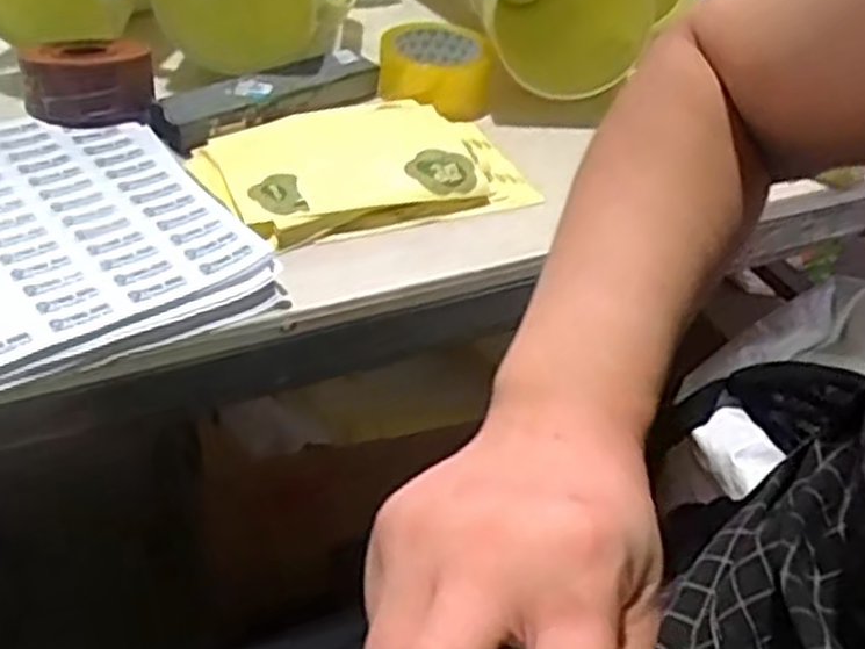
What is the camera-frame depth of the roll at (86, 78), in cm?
70.8
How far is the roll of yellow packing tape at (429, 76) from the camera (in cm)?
80.6
